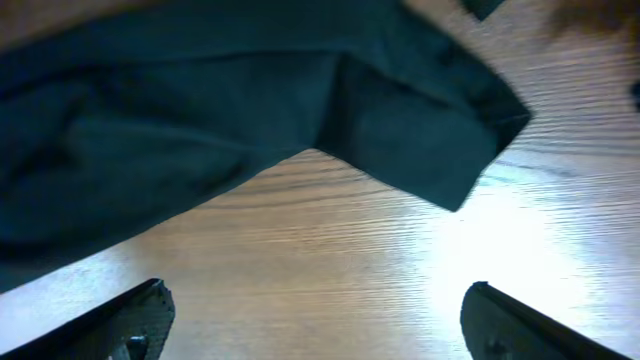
Input: How much do the fingers need to go left or right to get in line with the dark fabric at (161, 101) in centimetres? Format: JSON Use signs: + is right.
Output: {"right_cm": -9.3}
Input: How far is the dark fabric at (161, 101) beyond where the jaws currently end, along the gripper axis in centimetres? Format: JSON
Output: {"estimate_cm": 12.0}
Input: Looking through the gripper camera, what's the vertical distance between the gripper's aim line and the dark fabric at (161, 101) in centimetres? Format: JSON Count up as positive.
Output: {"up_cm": 3.4}
